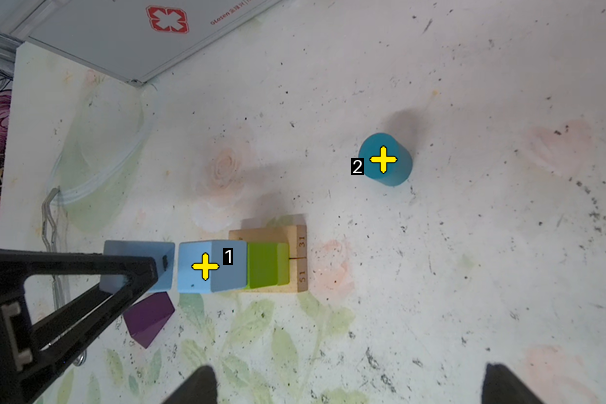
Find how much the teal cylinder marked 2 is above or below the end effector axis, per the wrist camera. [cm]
Up by 0.9 cm

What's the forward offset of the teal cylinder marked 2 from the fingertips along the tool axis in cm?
Approximately 14.3 cm

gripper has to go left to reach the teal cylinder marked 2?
Nope

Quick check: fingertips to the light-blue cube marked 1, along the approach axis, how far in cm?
Approximately 9.8 cm

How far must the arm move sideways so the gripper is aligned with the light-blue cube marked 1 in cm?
Left by 8.4 cm

